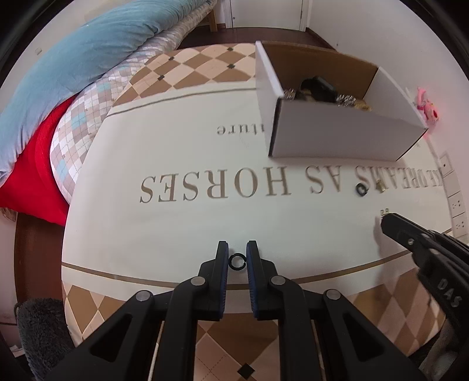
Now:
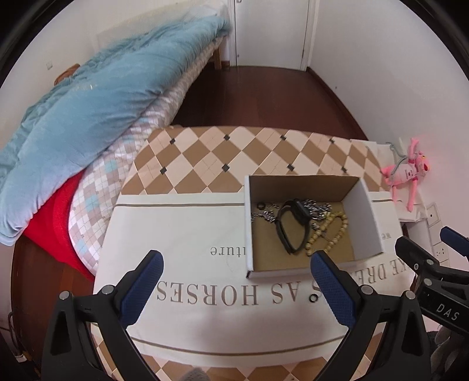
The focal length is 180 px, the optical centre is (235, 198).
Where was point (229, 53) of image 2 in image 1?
[224, 16]
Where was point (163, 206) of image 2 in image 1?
[159, 102]
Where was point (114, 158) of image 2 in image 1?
[107, 81]
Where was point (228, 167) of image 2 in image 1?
[233, 66]
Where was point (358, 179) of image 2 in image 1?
[376, 68]
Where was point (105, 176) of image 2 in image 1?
[96, 95]
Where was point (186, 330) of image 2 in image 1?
[179, 246]
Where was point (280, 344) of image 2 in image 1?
[330, 262]
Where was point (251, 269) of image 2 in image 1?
[281, 95]
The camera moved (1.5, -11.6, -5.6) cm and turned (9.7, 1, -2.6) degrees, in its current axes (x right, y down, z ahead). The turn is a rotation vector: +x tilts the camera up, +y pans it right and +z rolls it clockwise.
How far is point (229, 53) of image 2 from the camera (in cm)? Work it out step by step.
In image 1: (224, 16)
Lens distortion: too large to triangulate
Depth ≈ 157.3 cm
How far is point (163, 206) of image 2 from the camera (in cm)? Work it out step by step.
In image 1: (159, 102)
Lens distortion: too large to triangulate
Depth ≈ 28.6 cm
